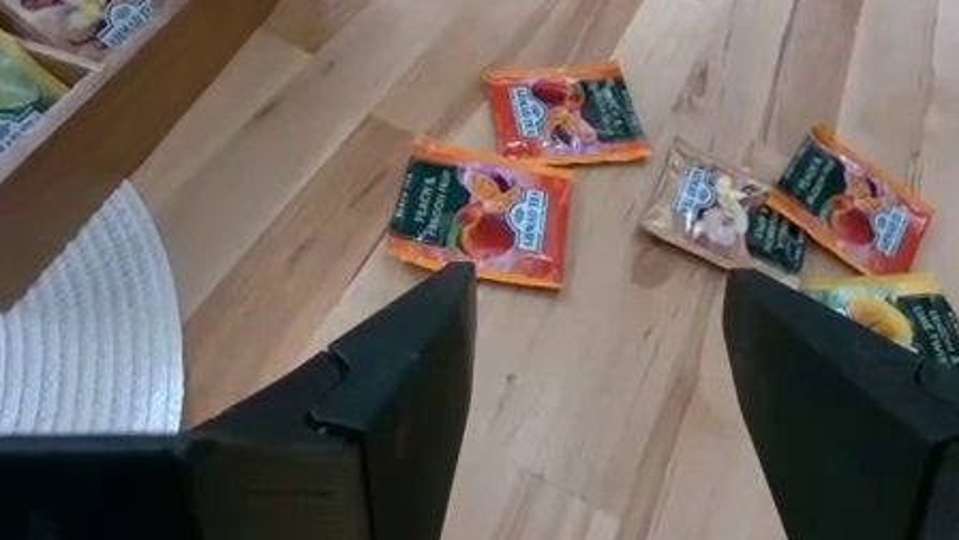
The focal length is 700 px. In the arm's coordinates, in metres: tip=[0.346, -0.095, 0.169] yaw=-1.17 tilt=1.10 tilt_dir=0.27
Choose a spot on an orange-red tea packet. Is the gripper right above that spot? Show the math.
Orange-red tea packet: at (478, 215)
Going straight down, the gripper lands: below the picture
Error right in the picture ~ -0.008 m
Error up in the picture ~ 0.134 m
Picture right, in the arm's axes = (cos(yaw), sin(yaw)) = (cos(-1.17), sin(-1.17)) = (0.390, -0.921)
Picture up, in the arm's axes = (-sin(yaw), cos(yaw)) = (0.921, 0.390)
Move = error right * picture right + error up * picture up = -0.008 * (0.390, -0.921) + 0.134 * (0.921, 0.390) = (0.120, 0.060) m
New position = tip + move = (0.346, -0.095) + (0.120, 0.060) = (0.466, -0.035) m
Distance to move = sqrt(0.120**2 + 0.060**2) = 0.134 m
Lined up (within 0.02 m)? 0.134 >= 0.02, so no
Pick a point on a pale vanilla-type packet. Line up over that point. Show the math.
Pale vanilla-type packet: at (711, 215)
Going straight down, the gripper lands: below the picture
Error right in the picture ~ 0.100 m
Error up in the picture ~ 0.148 m
Picture right, in the arm's axes = (cos(yaw), sin(yaw)) = (cos(-1.17), sin(-1.17)) = (0.390, -0.921)
Picture up, in the arm's axes = (-sin(yaw), cos(yaw)) = (0.921, 0.390)
Move = error right * picture right + error up * picture up = 0.100 * (0.390, -0.921) + 0.148 * (0.921, 0.390) = (0.175, -0.034) m
New position = tip + move = (0.346, -0.095) + (0.175, -0.034) = (0.521, -0.129) m
Distance to move = sqrt(0.175**2 + (-0.034)**2) = 0.178 m
Already lined up (within 0.02 m)? 0.178 >= 0.02, so no
